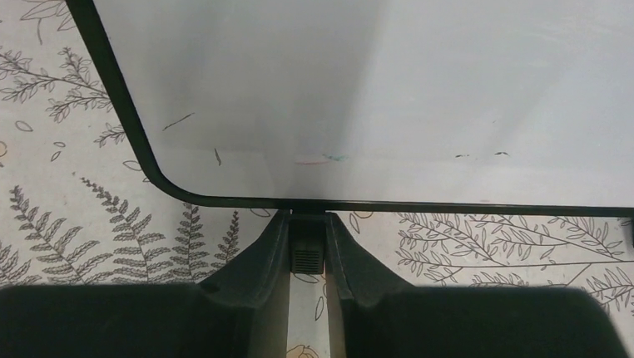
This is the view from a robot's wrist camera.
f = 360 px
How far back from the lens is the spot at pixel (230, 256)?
~15.5 cm
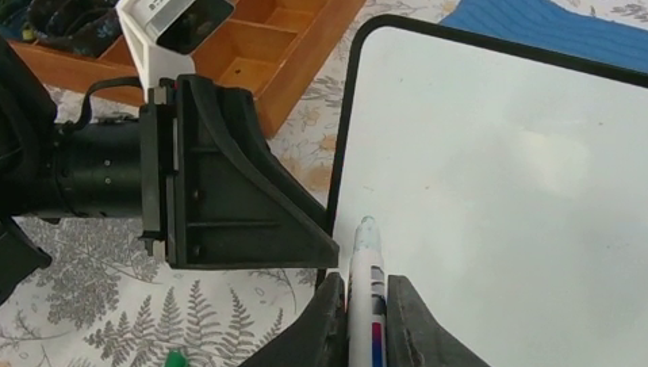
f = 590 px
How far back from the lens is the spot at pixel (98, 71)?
~56.3 cm
